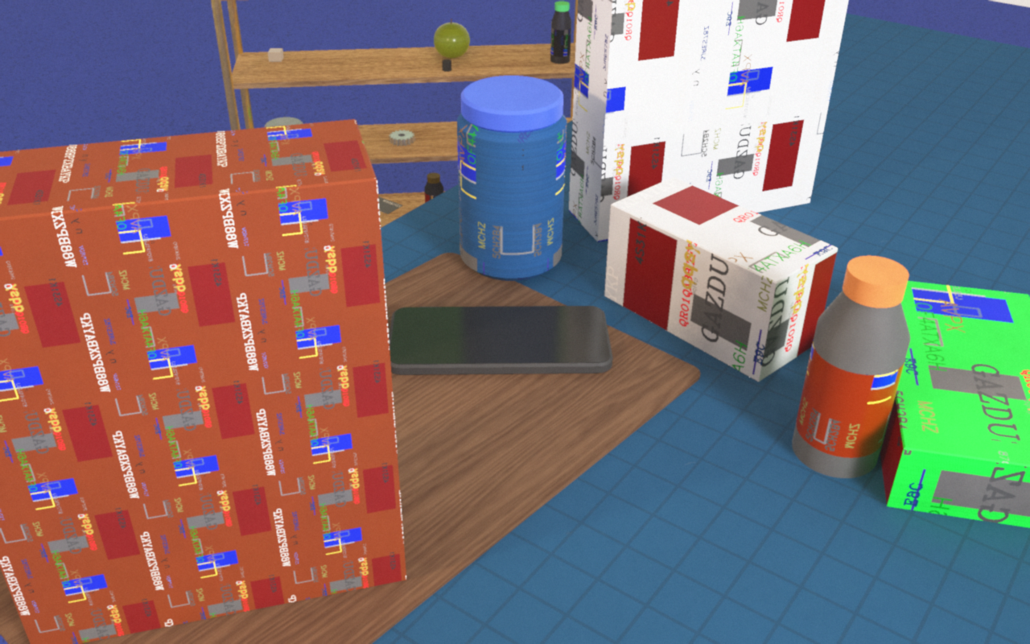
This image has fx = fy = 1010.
Distance (the bottle at (854, 371), the box at (718, 275)) - 0.13 meters
range to the bottle at (854, 371) - 0.52 meters
true distance the spot at (108, 35) to the phone at (499, 340) - 3.87 meters
camera depth of the phone at (499, 340) - 0.65 meters
lens-to-spot at (467, 338) distance - 0.65 meters
distance between the spot at (1021, 419) and the spot at (142, 350) - 0.44 meters
depth reading for the box at (718, 275) - 0.62 meters
